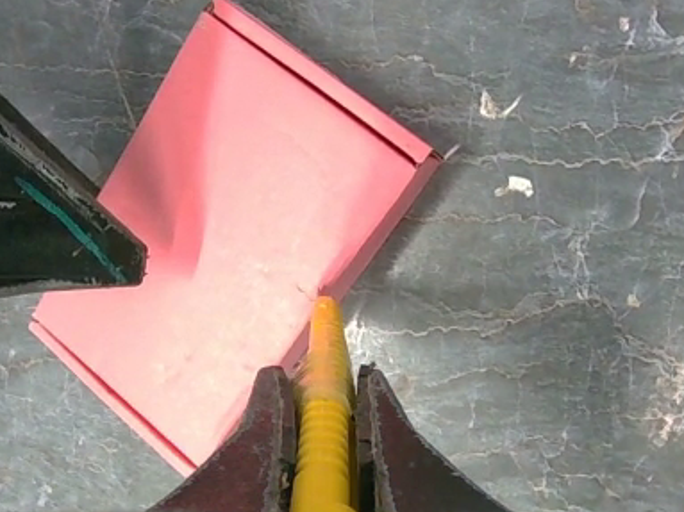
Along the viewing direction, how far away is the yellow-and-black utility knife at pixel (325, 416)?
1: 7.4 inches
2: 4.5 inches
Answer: 2: 4.5 inches
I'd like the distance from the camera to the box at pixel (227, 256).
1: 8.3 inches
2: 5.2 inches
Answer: 1: 8.3 inches
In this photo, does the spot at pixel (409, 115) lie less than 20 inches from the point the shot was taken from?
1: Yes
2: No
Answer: 1: Yes
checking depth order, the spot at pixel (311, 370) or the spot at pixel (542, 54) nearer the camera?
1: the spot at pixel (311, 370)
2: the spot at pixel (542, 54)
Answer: 1: the spot at pixel (311, 370)
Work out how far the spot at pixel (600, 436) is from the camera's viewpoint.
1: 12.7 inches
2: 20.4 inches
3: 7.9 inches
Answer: 3: 7.9 inches
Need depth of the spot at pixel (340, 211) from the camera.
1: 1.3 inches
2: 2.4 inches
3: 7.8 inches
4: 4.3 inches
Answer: 3: 7.8 inches
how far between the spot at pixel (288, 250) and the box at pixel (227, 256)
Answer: 0.8 inches.
